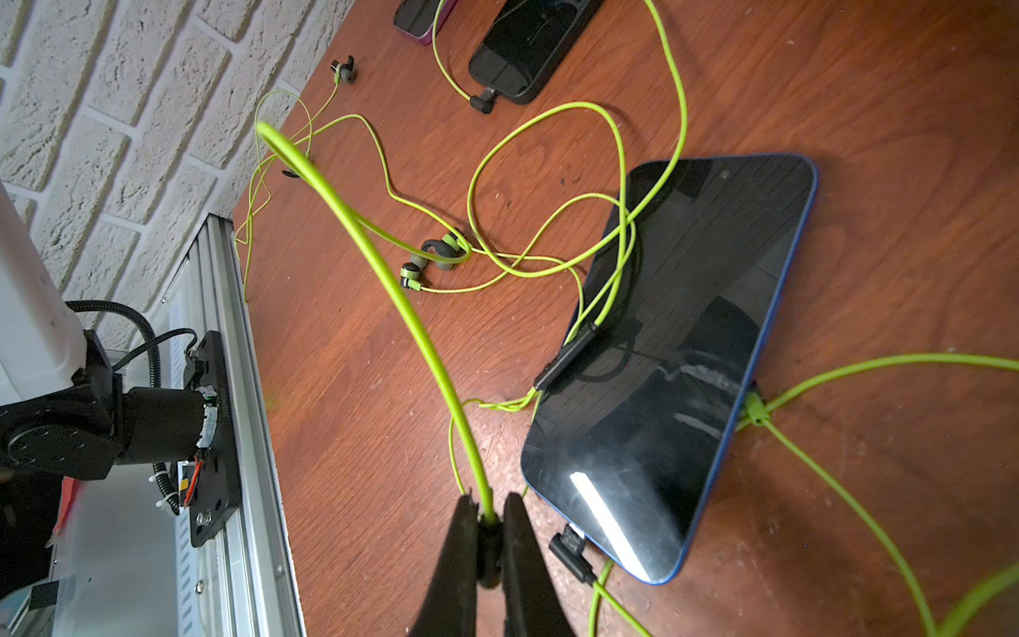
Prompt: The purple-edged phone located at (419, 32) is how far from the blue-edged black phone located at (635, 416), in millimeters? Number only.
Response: 312

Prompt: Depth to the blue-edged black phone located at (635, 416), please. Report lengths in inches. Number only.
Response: 5.2

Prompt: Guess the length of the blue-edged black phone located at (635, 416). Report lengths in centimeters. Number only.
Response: 14.3

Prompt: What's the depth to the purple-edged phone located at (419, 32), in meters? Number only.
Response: 0.288

